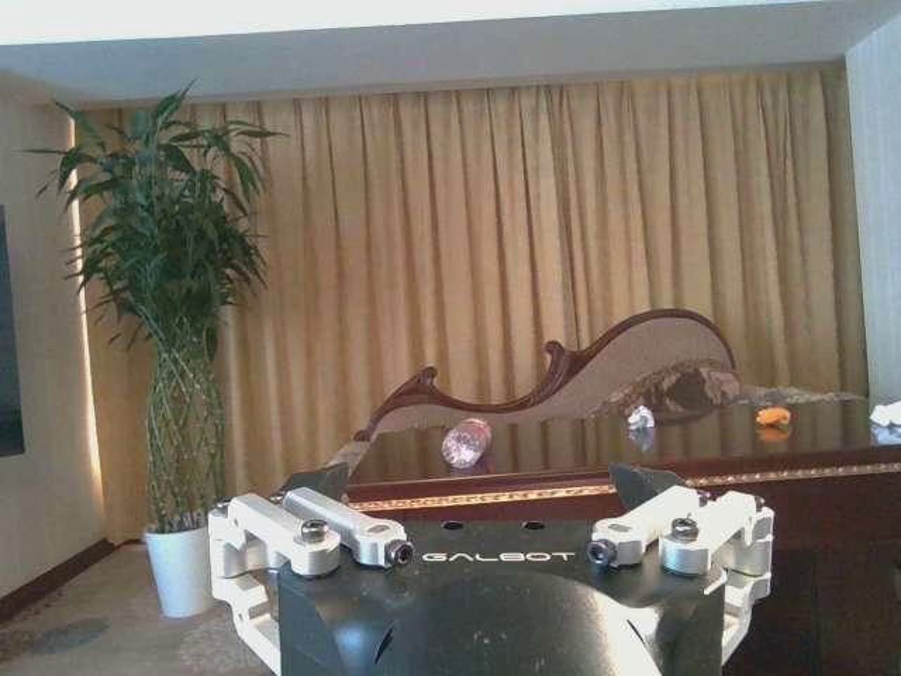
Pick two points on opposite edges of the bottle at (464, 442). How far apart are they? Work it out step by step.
Physical size ≈ 7.5 cm
Endpoints: (446, 432), (484, 454)
Size in the image = sqrt((484 - 446)^2 + (454 - 432)^2) = 44 px
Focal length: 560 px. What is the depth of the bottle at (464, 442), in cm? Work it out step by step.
Distance = focal length * physical size / size in the image = 560 * 7.5 / 44 = 95.5 cm
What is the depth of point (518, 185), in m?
2.96
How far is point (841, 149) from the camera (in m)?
3.00
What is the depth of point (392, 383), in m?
2.96
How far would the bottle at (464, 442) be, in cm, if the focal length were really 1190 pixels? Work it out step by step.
Distance = focal length * physical size / size in the image = 1190 * 7.5 / 44 = 202.8 cm
